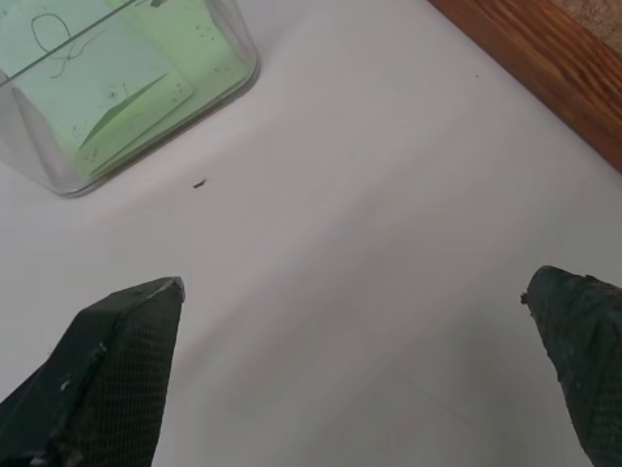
> Check which of the spot at pixel [13, 195] and the spot at pixel [386, 192] is farther from the camera.
The spot at pixel [13, 195]
> Looking at this photo, what's the depth of the spot at pixel [409, 411]?
0.132 m
> the depth at the spot at pixel [241, 230]?
0.171 m
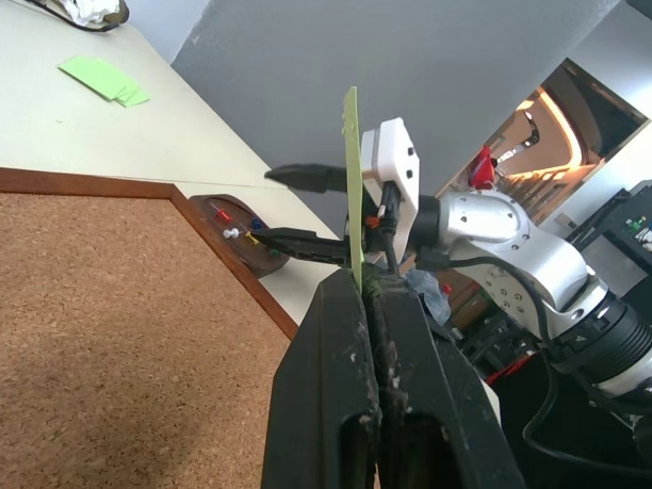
> Check which of the spot at pixel [212, 115] and the spot at pixel [65, 356] is farther from the camera.
The spot at pixel [212, 115]
> Looking at this photo, what's the depth of the spot at pixel [218, 475]?
0.169 m
> the depth at the spot at pixel [106, 343]?
0.181 m
